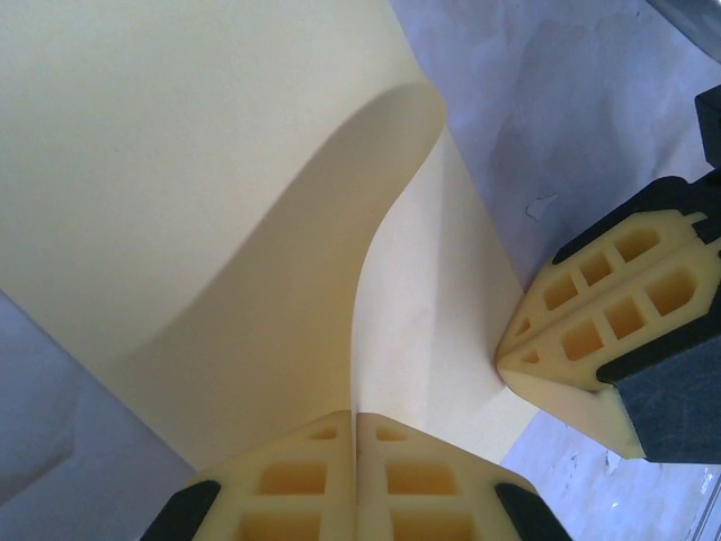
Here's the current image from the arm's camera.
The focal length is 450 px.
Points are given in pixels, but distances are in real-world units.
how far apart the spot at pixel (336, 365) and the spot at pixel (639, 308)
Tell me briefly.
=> They're about 7.2 cm apart.
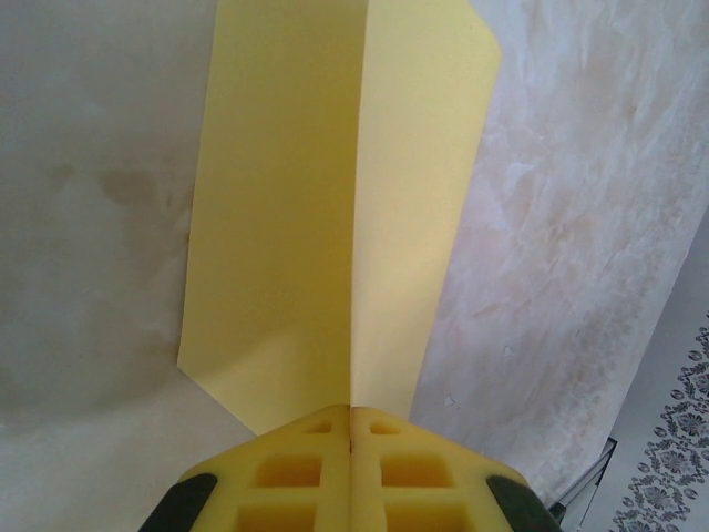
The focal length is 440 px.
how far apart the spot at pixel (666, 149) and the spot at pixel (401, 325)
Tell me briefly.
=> They're about 30.0 cm apart.
